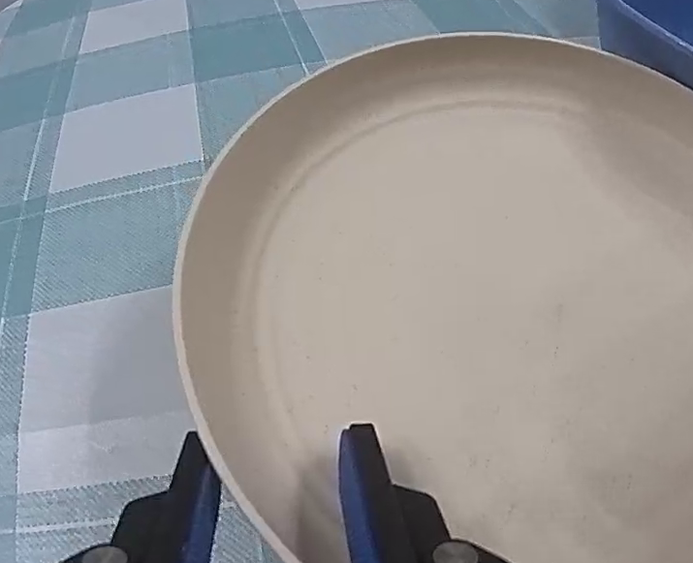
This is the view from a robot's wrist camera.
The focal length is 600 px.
(1) the camera and the surface at (130, 361) less than 400 millimetres apart?
Solution: yes
(2) Given the surface at (248, 3) and the surface at (690, 374), return the one closer to the camera.
Solution: the surface at (690, 374)
(3) Say which is nearer to the lens: the surface at (427, 32) or the surface at (521, 246).
Solution: the surface at (521, 246)
(4) distance from the surface at (130, 361) to the surface at (427, 32)?
Solution: 266 millimetres
(5) Estimate the distance that separates the surface at (521, 246) and the surface at (232, 463).
Solution: 112 millimetres
